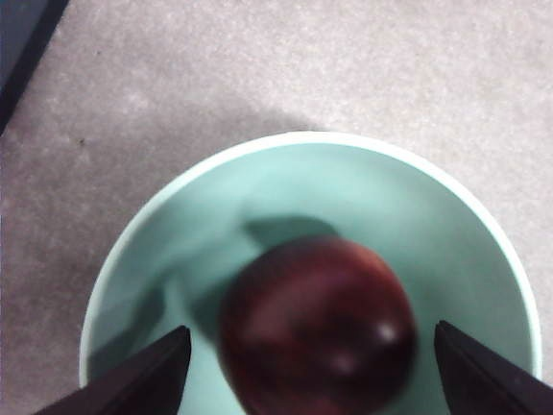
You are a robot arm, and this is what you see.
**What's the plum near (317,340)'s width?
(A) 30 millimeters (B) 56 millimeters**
B

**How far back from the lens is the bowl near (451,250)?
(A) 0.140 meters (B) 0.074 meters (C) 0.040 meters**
A

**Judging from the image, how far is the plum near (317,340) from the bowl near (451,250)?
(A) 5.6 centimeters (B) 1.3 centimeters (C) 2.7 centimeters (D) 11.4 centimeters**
A

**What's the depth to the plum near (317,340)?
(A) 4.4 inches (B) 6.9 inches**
A

